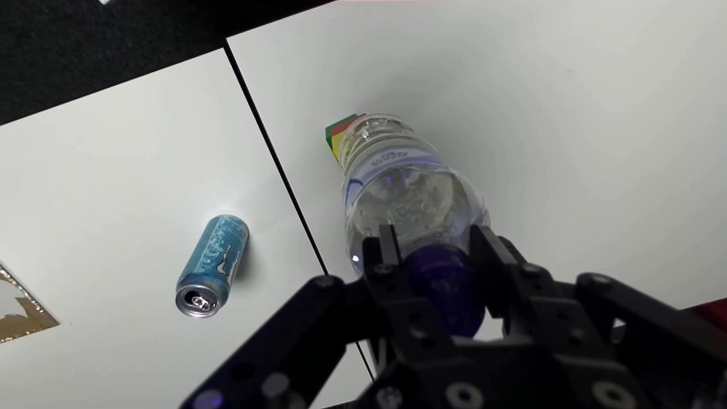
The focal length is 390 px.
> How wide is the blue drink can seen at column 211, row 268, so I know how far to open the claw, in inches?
Somewhere near 2.3 in.
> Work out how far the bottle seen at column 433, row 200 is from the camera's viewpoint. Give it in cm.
Somewhere near 18.4 cm.
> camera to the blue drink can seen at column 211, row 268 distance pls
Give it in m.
Looks like 0.491 m.
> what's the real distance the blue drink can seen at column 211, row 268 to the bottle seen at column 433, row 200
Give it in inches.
Roughly 15.3 in.
